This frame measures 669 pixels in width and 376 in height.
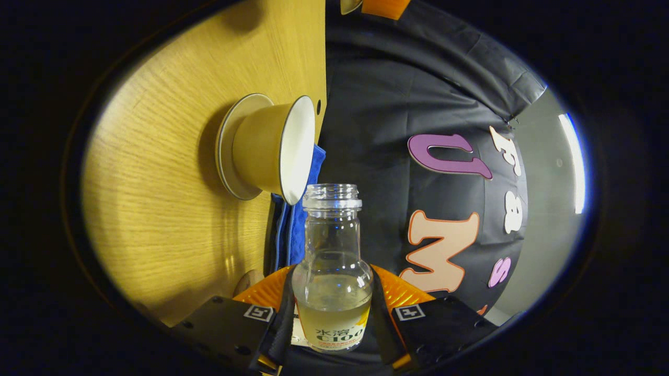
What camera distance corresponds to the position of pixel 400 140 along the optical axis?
56.4 cm

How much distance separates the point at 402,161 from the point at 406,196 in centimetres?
13.7

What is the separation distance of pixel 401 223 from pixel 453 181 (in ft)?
0.887

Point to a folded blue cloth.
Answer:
(298, 230)

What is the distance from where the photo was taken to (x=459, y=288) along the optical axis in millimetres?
421

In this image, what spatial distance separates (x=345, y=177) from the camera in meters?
0.539

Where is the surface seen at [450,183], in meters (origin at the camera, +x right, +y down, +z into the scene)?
(0.415, -0.037, 0.499)

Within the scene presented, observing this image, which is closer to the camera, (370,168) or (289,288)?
(289,288)

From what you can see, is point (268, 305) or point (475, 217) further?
point (475, 217)

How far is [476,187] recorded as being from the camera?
497mm

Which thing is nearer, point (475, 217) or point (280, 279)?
point (280, 279)

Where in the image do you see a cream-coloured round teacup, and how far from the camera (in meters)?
[272, 149], 0.084 meters

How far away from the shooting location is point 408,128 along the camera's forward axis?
577 millimetres

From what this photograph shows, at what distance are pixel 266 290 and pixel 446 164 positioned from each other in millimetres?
621

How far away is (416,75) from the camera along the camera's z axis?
56.4 centimetres

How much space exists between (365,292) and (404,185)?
484mm

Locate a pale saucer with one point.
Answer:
(225, 151)

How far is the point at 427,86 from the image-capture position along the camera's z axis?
58.1cm

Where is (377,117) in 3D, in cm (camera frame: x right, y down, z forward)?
(16.7, -33.7, 59.1)

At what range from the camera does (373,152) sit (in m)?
0.556

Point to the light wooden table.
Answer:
(156, 198)
